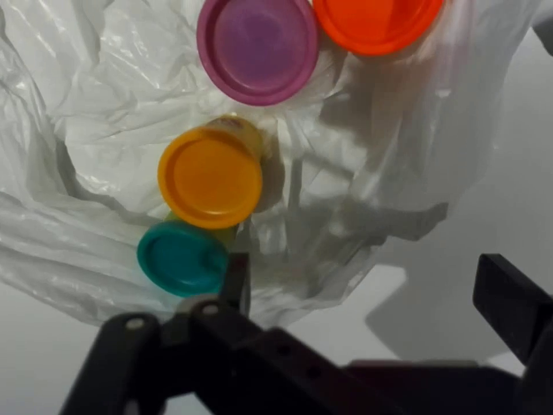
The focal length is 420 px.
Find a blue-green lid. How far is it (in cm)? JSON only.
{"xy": [177, 260], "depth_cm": 22.4}
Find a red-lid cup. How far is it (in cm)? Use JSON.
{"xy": [378, 22], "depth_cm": 16.8}
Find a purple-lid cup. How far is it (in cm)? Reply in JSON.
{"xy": [258, 48], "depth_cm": 17.6}
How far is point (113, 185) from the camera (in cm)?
26.4
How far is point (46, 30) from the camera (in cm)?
22.4
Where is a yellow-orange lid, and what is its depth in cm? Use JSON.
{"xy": [212, 178], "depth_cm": 20.6}
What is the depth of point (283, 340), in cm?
9.5
